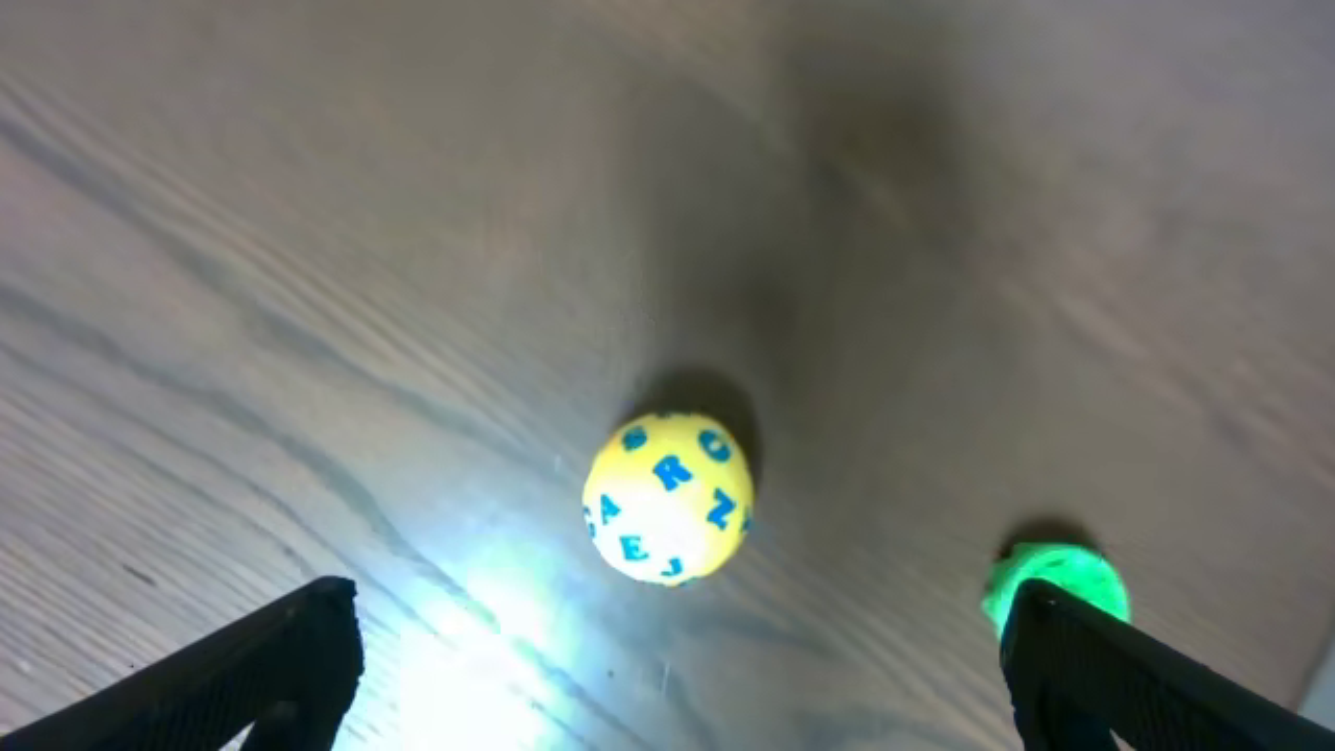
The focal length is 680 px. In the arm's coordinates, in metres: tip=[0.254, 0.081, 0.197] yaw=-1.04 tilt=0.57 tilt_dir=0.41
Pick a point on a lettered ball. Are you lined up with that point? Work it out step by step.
Lettered ball: at (670, 491)
Spot straight below the gripper: (637, 517)
Error right in the image ~ 0.011 m
Error up in the image ~ 0.010 m
Image right, in the arm's axes = (cos(yaw), sin(yaw)) = (cos(-1.04), sin(-1.04)) = (0.506, -0.862)
Image up, in the arm's axes = (-sin(yaw), cos(yaw)) = (0.862, 0.506)
Move = error right * image right + error up * image up = 0.011 * (0.506, -0.862) + 0.010 * (0.862, 0.506) = (0.014, -0.004) m
New position = tip + move = (0.254, 0.081) + (0.014, -0.004) = (0.268, 0.077) m
Distance to move = sqrt(0.014**2 + (-0.004)**2) = 0.015 m
Lined up (within 0.02 m)? 0.015 < 0.02, so yes
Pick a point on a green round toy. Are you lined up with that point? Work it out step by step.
Green round toy: at (1073, 566)
Spot straight below the gripper: (637, 517)
Error right in the image ~ 0.185 m
Error up in the image ~ -0.023 m
Image right, in the arm's axes = (cos(yaw), sin(yaw)) = (cos(-1.04), sin(-1.04)) = (0.506, -0.862)
Image up, in the arm's axes = (-sin(yaw), cos(yaw)) = (0.862, 0.506)
Move = error right * image right + error up * image up = 0.185 * (0.506, -0.862) + (-0.023) * (0.862, 0.506) = (0.074, -0.171) m
New position = tip + move = (0.254, 0.081) + (0.074, -0.171) = (0.328, -0.090) m
Distance to move = sqrt(0.074**2 + (-0.171)**2) = 0.186 m
Lined up (within 0.02 m)? 0.186 >= 0.02, so no
